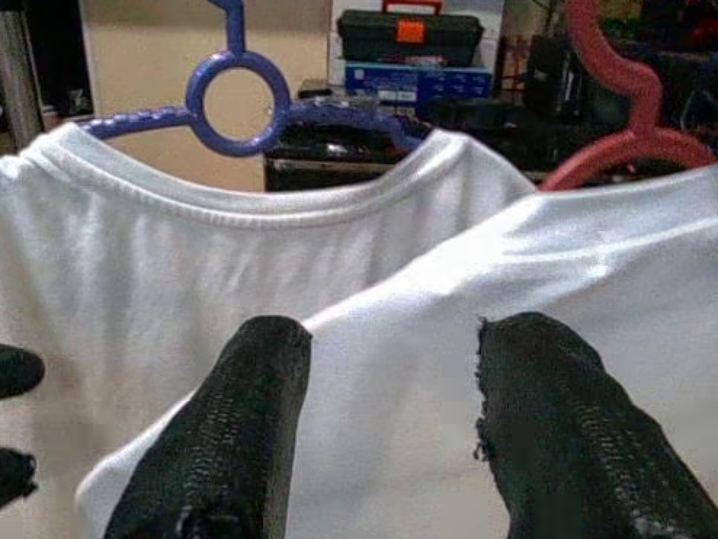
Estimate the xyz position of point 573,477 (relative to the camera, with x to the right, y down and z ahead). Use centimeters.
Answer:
(2.4, 2.3, 6.5)

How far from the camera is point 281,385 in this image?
77 millimetres

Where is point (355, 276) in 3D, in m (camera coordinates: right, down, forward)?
(-0.002, 0.004, 0.312)

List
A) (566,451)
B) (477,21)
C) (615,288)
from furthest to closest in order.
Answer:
(477,21) → (615,288) → (566,451)

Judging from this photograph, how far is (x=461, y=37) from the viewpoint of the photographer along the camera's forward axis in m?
1.177

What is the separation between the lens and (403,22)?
45.39 inches

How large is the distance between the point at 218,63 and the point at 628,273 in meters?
0.211

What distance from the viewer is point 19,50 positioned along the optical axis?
0.441 meters

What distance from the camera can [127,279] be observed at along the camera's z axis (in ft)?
0.965

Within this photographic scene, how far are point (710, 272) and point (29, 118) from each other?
0.471 meters

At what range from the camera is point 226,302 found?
1.003 ft

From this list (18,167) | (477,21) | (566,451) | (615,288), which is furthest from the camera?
(477,21)

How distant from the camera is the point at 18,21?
0.431m

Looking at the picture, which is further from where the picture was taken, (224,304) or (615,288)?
(224,304)

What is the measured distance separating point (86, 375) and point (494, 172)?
0.240 metres

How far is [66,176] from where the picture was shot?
10.87 inches

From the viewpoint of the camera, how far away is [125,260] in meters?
0.292

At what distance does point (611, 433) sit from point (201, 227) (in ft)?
0.839

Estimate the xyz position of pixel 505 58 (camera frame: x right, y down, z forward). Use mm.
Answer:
(308, -444, 1256)

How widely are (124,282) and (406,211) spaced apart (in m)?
0.149

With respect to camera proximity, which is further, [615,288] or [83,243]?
[83,243]

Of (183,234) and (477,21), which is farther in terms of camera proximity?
(477,21)

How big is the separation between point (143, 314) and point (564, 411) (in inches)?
10.48
